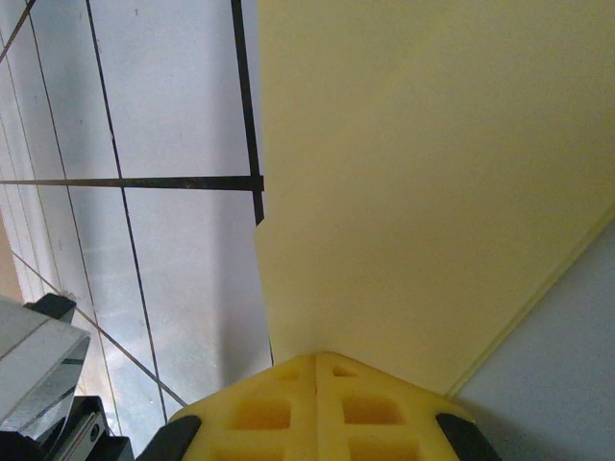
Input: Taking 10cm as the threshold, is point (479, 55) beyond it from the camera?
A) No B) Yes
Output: A
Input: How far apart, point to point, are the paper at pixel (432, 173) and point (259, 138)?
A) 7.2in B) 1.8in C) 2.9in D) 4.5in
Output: B
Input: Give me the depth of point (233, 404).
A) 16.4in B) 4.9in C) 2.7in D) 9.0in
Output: C
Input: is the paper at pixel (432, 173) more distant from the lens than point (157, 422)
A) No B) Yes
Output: A
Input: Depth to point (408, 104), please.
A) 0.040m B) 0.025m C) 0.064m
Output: C
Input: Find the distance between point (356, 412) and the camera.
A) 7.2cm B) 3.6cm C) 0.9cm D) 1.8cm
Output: A
